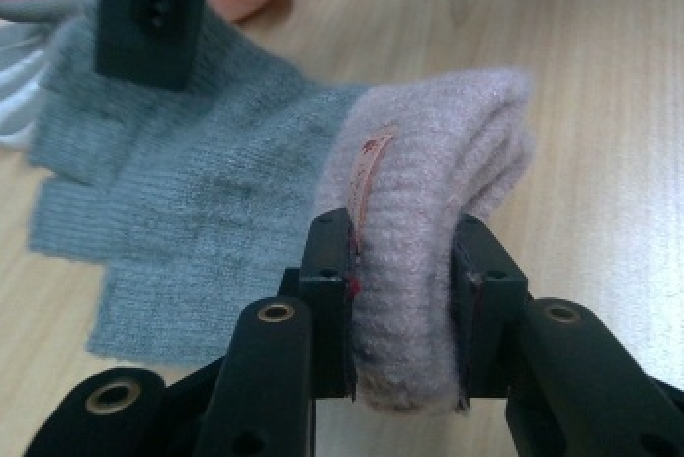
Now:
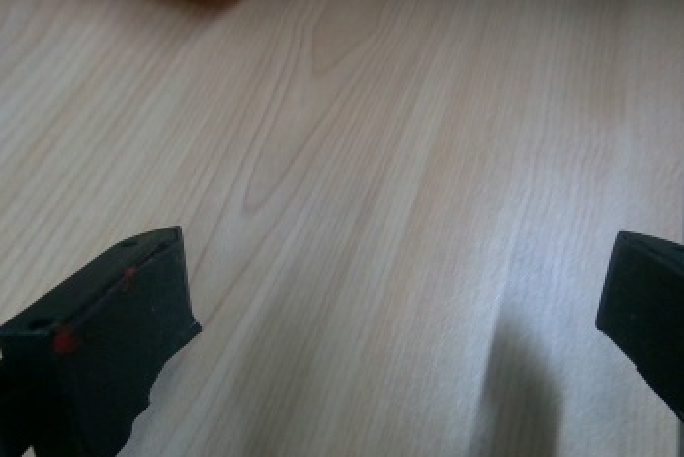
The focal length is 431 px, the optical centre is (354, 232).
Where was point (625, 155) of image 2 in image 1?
out of view
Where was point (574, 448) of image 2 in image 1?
out of view
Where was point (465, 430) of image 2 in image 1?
out of view
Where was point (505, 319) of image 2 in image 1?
out of view
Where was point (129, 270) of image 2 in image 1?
on the gripper
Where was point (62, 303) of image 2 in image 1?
on the gripper
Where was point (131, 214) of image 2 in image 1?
out of view
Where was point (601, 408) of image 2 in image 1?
out of view
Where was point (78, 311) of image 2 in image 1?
on the gripper
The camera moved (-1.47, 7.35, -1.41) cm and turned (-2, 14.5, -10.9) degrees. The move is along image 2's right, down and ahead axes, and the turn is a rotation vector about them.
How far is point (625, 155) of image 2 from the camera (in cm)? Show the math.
Same point in image 1: out of view, so can't triangulate
Depth by eye: about 13.9 cm
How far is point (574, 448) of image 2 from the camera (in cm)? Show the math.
Same point in image 1: out of view, so can't triangulate
Depth by eye: about 10.3 cm
